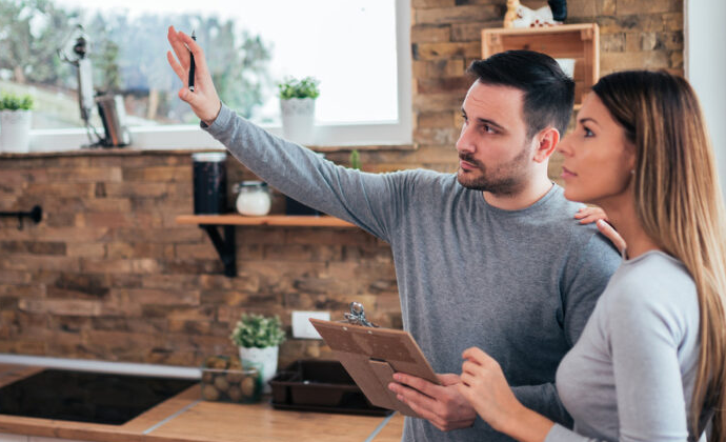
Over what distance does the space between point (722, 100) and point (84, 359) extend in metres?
2.38

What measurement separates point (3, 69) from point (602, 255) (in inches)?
103

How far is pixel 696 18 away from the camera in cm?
229

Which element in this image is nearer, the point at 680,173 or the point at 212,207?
the point at 680,173

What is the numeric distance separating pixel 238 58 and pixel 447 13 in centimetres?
81

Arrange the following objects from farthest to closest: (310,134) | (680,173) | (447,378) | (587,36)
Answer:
(310,134), (587,36), (447,378), (680,173)

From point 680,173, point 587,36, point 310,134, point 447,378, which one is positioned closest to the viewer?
point 680,173

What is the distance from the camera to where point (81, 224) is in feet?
9.76

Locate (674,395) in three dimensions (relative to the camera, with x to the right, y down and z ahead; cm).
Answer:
(41, 23, 108)

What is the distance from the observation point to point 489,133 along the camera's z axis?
156 cm

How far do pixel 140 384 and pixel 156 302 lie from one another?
0.30 meters

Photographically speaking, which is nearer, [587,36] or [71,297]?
[587,36]

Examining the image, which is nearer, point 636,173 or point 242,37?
point 636,173

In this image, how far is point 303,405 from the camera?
2497 millimetres

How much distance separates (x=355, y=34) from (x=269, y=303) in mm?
995

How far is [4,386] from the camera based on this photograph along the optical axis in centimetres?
278

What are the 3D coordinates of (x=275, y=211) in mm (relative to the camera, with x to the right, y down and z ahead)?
(-306, -35, 2753)

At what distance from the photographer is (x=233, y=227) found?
2.80 meters

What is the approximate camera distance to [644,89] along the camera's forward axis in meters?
1.19

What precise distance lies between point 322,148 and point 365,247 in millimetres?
363

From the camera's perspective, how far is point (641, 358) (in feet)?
3.52

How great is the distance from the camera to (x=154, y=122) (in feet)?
9.81

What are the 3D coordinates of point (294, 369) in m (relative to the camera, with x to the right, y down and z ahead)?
(-0.23, 0.51, 2.70)
